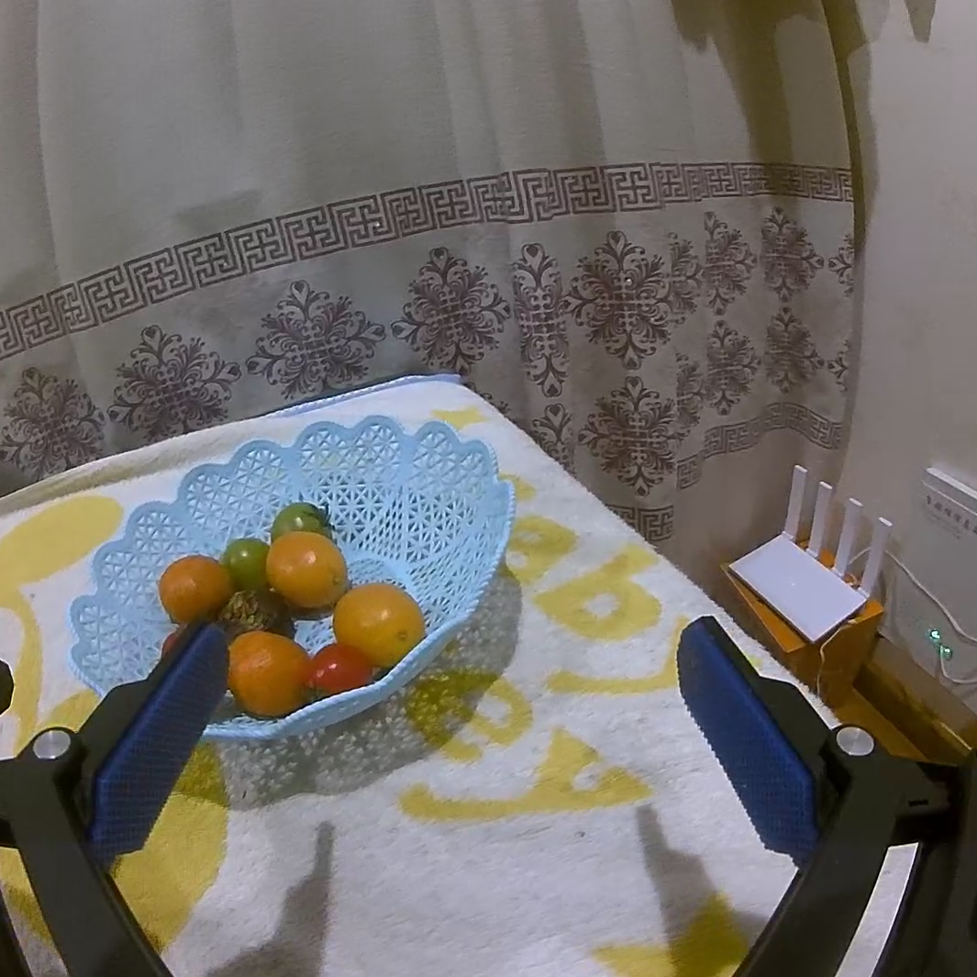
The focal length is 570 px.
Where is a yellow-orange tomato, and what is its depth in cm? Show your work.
Pixel: (304, 563)
Endpoints: (306, 531), (306, 609)
Size in the image = 609 − 531 = 78 px
Actual size ≈ 3.7 cm
Depth = focal length × actual size / size in the image = 570 × 3.7 / 78 = 27.0 cm
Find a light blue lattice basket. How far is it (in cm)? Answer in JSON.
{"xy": [420, 509], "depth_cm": 30.0}
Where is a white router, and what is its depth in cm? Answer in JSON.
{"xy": [813, 596], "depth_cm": 75.8}
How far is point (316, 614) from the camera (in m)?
0.262
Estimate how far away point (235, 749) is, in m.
0.199
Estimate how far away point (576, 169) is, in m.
0.484
